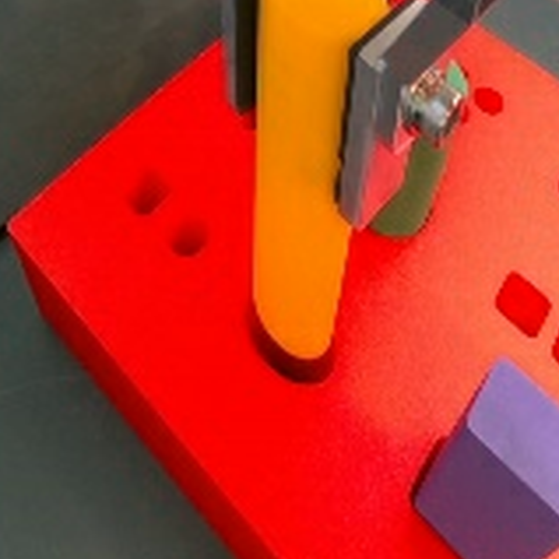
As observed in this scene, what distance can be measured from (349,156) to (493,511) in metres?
0.084

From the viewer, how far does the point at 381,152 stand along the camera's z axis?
0.119 m

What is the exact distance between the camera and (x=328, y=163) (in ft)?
0.438

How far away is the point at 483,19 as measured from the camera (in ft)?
1.252

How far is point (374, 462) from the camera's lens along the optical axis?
18.7cm

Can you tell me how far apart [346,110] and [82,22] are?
207 mm

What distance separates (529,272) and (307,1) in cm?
15.2

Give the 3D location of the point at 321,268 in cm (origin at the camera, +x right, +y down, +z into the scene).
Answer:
(1.2, -0.2, 16.0)

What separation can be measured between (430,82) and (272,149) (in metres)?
0.045

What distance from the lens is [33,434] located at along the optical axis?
23.3cm

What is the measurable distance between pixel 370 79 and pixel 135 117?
0.167m

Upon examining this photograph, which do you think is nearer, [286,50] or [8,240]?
[286,50]

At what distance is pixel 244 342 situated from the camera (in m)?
0.203

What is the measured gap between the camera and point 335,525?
17.7 centimetres

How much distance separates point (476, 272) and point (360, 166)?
4.88 inches

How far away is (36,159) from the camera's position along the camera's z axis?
0.895 ft

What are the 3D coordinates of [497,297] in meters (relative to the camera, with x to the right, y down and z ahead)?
(0.093, 0.005, 0.235)

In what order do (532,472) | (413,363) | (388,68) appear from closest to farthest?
(388,68)
(532,472)
(413,363)

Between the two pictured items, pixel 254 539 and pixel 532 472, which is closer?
pixel 532 472

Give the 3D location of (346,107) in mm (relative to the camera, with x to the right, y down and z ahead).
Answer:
(15, -28, 120)

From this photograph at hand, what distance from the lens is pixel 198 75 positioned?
0.262 m

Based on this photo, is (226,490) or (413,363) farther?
(413,363)

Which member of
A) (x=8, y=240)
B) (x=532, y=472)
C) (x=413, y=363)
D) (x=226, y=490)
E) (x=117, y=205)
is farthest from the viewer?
(x=8, y=240)
